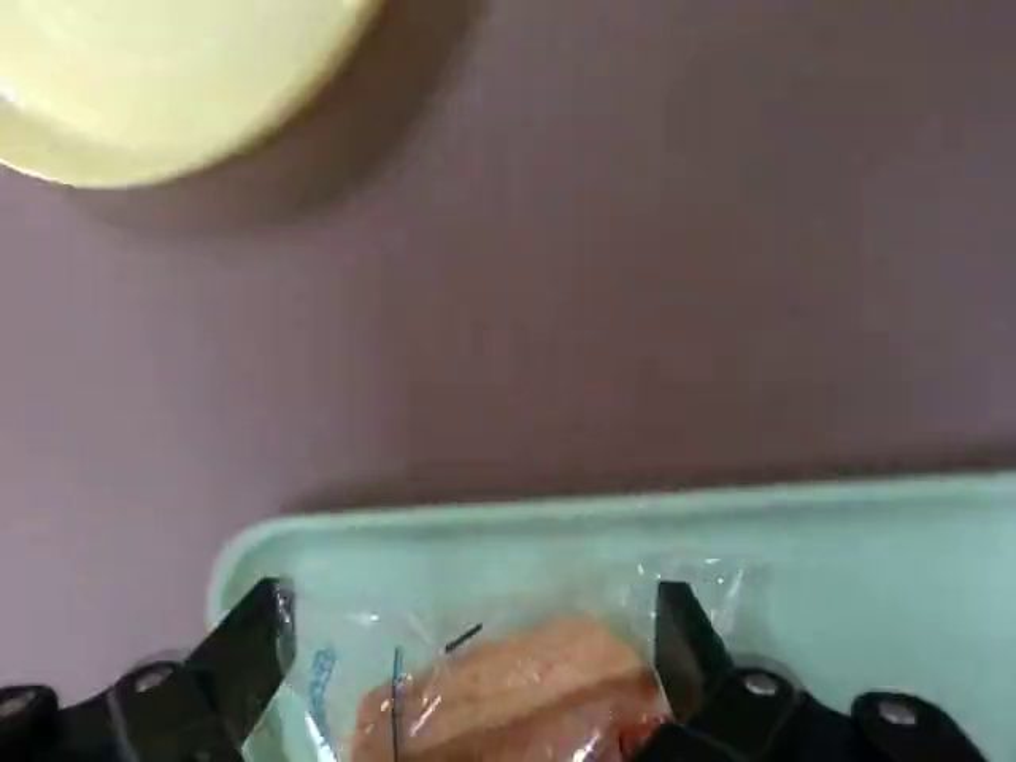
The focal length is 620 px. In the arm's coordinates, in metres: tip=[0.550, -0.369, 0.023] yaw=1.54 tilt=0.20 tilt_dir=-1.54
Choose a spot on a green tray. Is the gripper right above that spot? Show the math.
Green tray: pixel (880, 588)
Spot straight below the gripper: (499, 553)
Gap right in the picture ≈ 0.100 m
Gap up in the picture ≈ -0.001 m
Picture right, in the arm's axes = (cos(yaw), sin(yaw)) = (cos(1.54), sin(1.54)) = (0.031, 1.000)
Picture up, in the arm's axes = (-sin(yaw), cos(yaw)) = (-1.000, 0.031)
Move = gap right × picture right + gap up × picture up = 0.100 × (0.031, 1.000) + (-0.001) × (-1.000, 0.031) = (0.004, 0.100) m
Target = tip + move = (0.550, -0.369) + (0.004, 0.100) = (0.554, -0.269) m
Length of the move = √(0.004² + 0.100²) = 0.100 m
Lined up (within 0.02 m)? 0.100 ≥ 0.02, so no
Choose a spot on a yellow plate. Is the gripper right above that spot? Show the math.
Yellow plate: pixel (124, 94)
Spot straight below the gripper: (499, 553)
Gap right in the picture ≈ -0.112 m
Gap up in the picture ≈ 0.135 m
Picture right, in the arm's axes = (cos(yaw), sin(yaw)) = (cos(1.54), sin(1.54)) = (0.031, 1.000)
Picture up, in the arm's axes = (-sin(yaw), cos(yaw)) = (-1.000, 0.031)
Move = gap right × picture right + gap up × picture up = -0.112 × (0.031, 1.000) + 0.135 × (-1.000, 0.031) = (-0.138, -0.108) m
Target = tip + move = (0.550, -0.369) + (-0.138, -0.108) = (0.412, -0.477) m
Length of the move = √((-0.138)² + (-0.108)²) = 0.175 m
Lined up (within 0.02 m)? 0.175 ≥ 0.02, so no
